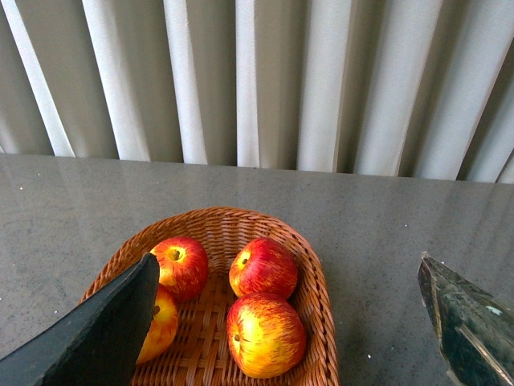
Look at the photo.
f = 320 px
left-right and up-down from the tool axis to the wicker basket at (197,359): 66 millimetres to the left, then 224 millimetres down
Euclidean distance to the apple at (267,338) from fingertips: 187 millimetres
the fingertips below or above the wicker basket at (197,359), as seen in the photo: above
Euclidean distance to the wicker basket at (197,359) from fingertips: 259 millimetres
